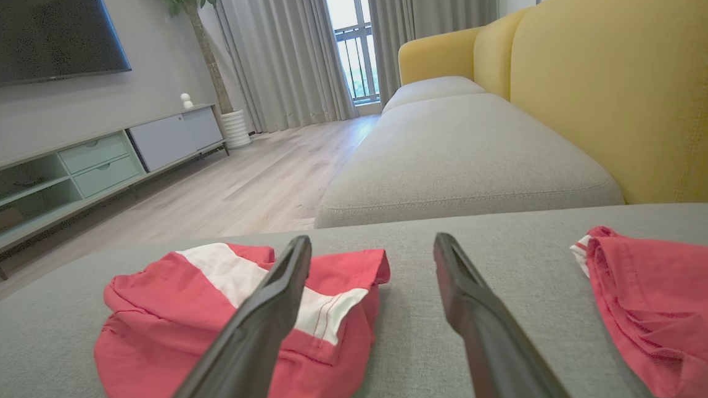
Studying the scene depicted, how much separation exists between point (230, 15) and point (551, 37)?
3654mm

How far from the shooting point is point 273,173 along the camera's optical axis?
7.033 ft

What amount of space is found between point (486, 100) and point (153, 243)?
1588mm

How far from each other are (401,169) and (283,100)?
3499mm

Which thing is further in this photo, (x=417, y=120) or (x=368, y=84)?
(x=368, y=84)

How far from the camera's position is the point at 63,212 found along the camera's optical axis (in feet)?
5.564

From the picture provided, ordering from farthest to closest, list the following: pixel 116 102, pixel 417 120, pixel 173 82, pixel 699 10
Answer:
pixel 173 82, pixel 116 102, pixel 417 120, pixel 699 10

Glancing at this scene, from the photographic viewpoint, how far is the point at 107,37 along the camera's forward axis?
2279mm

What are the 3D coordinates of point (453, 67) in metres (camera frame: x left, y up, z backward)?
(-0.798, 1.050, -2.455)

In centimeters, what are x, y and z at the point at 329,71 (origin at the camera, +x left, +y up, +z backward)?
(27.8, 144.4, -356.9)

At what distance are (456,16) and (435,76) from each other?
1.041 meters

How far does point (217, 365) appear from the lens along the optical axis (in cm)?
6.1

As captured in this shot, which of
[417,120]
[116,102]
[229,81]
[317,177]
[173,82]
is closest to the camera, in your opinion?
[417,120]

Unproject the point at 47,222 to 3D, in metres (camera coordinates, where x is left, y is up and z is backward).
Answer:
(1.614, -0.124, -1.602)

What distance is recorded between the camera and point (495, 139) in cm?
68.0

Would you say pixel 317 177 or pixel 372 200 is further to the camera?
pixel 317 177

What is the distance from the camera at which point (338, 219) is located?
0.581 m

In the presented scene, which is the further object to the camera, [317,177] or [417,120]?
[317,177]

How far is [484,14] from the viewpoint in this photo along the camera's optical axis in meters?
3.026

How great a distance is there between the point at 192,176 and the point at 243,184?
75.5 centimetres

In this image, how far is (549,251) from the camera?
0.274 m

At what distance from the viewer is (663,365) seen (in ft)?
0.458

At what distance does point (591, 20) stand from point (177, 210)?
2.013 m
